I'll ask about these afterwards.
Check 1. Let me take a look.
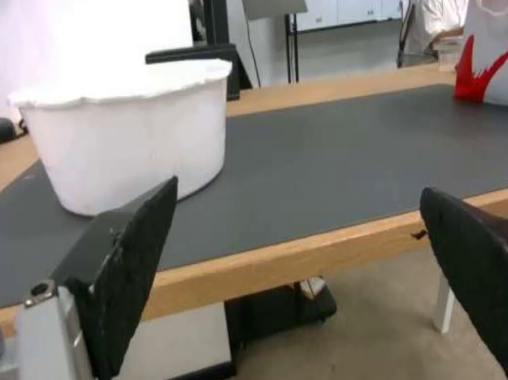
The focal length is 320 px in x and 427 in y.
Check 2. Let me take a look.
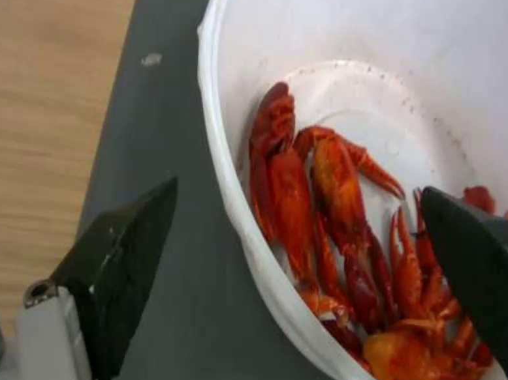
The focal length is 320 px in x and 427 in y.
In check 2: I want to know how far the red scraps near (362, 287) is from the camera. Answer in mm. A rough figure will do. 182 mm.
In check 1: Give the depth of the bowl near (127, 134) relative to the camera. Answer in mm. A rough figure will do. 297 mm.
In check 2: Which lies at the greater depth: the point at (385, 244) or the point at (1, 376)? The point at (385, 244).
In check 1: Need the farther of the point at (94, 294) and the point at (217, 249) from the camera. The point at (217, 249).
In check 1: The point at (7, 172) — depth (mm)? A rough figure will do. 501 mm.
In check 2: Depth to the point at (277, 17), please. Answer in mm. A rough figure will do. 215 mm.
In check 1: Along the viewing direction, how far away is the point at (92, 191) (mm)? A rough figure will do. 325 mm.
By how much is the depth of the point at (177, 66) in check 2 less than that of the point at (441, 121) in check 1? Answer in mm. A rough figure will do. 229 mm.
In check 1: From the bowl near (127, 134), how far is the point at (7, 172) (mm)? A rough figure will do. 330 mm.
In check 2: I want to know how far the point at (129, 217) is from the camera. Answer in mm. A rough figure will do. 103 mm.
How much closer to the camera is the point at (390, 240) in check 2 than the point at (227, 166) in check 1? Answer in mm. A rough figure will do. 218 mm.
